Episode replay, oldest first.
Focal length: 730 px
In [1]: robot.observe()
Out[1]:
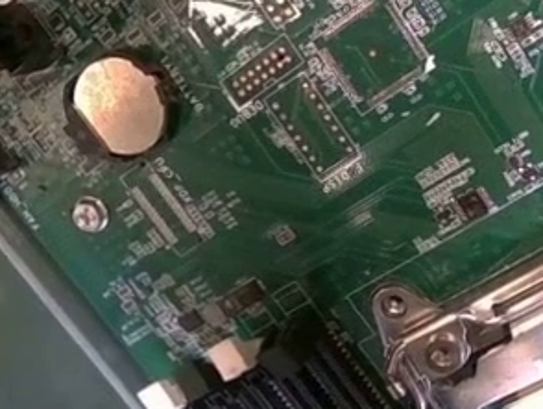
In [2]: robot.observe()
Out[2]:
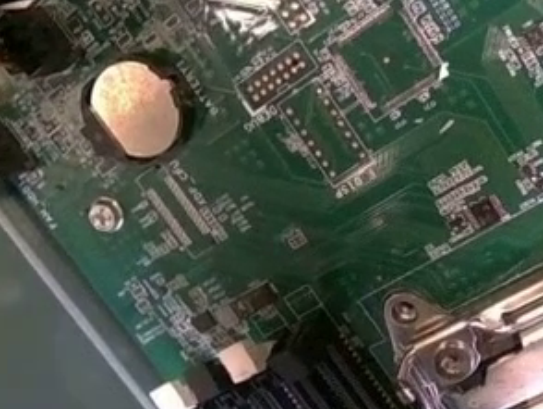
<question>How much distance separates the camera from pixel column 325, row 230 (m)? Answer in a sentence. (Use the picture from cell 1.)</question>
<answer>The depth is 0.153 m.</answer>
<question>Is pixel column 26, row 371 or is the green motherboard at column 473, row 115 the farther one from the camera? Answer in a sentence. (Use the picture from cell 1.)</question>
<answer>Pixel column 26, row 371 is further.</answer>
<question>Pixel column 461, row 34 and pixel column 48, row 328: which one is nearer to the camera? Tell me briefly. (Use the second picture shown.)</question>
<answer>pixel column 461, row 34</answer>
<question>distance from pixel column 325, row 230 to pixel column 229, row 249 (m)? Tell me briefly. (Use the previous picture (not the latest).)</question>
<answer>Around 0.022 m, point to point.</answer>
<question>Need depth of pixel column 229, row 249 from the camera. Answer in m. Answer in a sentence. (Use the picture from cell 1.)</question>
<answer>It's about 0.161 m away.</answer>
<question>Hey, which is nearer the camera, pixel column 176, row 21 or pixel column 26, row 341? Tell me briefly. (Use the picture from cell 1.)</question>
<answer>Looks like pixel column 176, row 21.</answer>
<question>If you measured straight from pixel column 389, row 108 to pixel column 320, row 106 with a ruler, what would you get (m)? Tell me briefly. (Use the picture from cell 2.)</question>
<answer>approx 0.014 m</answer>
